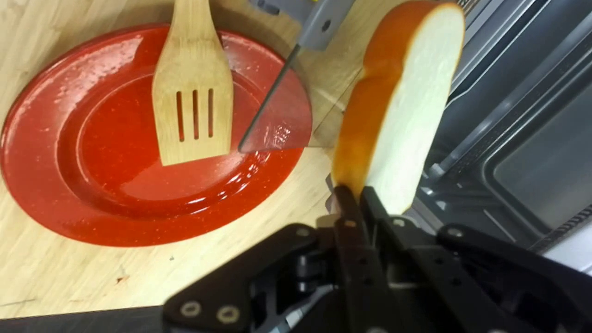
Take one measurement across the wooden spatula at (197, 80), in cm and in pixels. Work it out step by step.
Physical size ≈ 5.4 cm
Edge pixels: (153, 83), (231, 79)
Size in pixels = √((231 − 153)² + (83 − 79)²) = 78 px
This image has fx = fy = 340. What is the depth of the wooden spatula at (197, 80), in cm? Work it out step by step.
Depth = focal length × physical size ÷ size in pixels = 340 × 5.4 ÷ 78 = 23.5 cm
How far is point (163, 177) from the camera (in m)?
0.339
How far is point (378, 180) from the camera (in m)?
0.179
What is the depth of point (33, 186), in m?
0.266
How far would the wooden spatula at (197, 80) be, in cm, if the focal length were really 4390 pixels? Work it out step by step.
Depth = focal length × physical size ÷ size in pixels = 4390 × 5.4 ÷ 78 = 303.9 cm
